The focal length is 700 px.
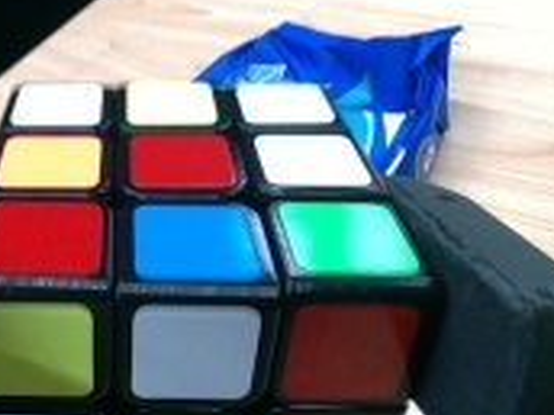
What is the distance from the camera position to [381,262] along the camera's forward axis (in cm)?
8.4

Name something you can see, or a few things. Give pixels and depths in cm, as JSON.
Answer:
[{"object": "cube", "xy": [188, 342], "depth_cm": 7.9}]

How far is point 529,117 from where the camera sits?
1.118 ft

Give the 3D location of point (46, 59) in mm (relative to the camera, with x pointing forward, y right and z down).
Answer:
(508, -174, -113)

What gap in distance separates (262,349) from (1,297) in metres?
0.030

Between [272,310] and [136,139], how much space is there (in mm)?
32

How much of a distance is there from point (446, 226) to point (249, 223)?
0.023 metres

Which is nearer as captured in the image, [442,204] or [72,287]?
[72,287]

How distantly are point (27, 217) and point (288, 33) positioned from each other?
331 millimetres

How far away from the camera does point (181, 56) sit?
45.6 cm

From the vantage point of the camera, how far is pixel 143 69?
0.458 metres

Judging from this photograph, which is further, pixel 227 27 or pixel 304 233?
pixel 227 27

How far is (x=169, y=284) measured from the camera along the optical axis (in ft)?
0.247

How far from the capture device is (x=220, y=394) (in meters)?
0.084

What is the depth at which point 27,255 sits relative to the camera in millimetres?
75

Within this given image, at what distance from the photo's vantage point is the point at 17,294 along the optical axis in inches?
2.83

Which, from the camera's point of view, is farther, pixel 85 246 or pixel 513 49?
pixel 513 49

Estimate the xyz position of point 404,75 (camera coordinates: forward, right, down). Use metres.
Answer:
(0.333, 0.055, -0.060)
